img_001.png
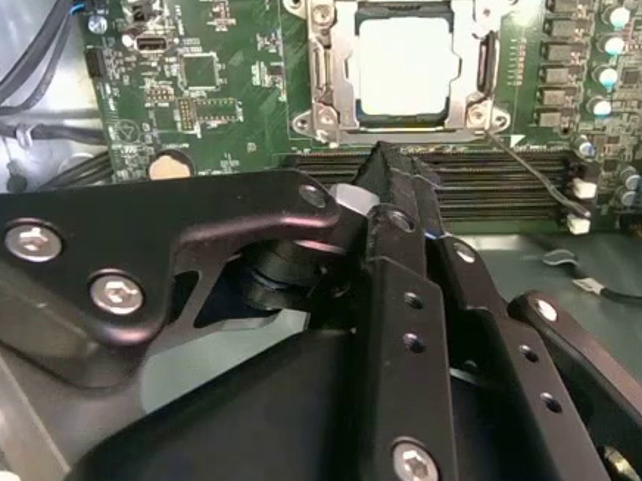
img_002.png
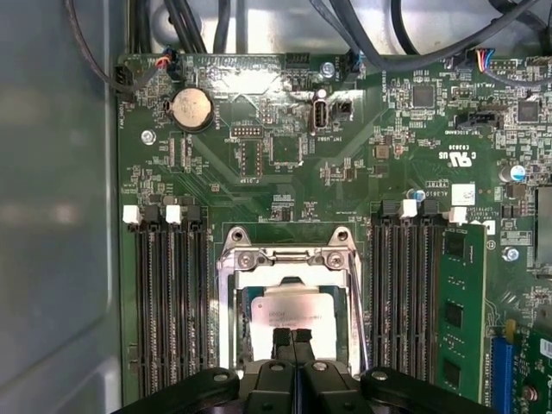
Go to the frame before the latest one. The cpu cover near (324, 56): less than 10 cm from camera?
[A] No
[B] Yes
A
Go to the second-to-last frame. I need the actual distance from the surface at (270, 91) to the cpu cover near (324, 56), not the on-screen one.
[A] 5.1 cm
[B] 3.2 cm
B
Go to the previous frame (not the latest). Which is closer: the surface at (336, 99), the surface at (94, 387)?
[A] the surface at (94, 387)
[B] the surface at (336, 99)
A
